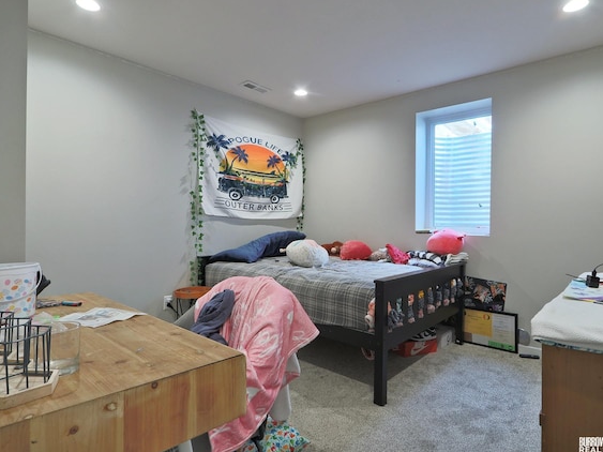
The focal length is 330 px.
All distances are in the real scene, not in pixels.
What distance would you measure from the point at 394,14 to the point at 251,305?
1.94 m

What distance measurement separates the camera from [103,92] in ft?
8.75

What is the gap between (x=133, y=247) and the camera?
2832 millimetres

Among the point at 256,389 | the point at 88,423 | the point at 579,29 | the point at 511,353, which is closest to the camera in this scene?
the point at 88,423

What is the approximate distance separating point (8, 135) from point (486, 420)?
2.45 m

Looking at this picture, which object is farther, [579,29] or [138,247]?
[138,247]

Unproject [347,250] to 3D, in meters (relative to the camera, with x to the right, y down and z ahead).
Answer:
(0.48, 0.25, 3.39)

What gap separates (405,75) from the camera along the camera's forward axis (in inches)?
113

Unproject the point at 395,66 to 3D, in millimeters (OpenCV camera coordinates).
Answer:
(787, -1320, 2706)

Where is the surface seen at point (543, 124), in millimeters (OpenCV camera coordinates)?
(1926, -803, 2529)

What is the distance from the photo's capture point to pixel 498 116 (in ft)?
9.03

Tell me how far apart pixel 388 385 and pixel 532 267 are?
154 cm

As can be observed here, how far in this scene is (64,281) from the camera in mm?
2493

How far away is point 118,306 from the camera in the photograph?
3.92 ft

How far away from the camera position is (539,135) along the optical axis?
2550 millimetres

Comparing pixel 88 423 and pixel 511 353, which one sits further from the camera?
pixel 511 353

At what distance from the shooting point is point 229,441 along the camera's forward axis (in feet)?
3.35

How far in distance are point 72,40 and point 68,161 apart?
0.88 m

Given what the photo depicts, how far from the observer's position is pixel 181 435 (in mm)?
600

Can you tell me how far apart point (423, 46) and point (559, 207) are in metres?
1.61

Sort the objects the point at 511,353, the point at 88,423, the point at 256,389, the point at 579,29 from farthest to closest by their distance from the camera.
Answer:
1. the point at 511,353
2. the point at 579,29
3. the point at 256,389
4. the point at 88,423

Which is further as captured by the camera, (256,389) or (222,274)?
(222,274)

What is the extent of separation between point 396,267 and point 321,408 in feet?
4.45
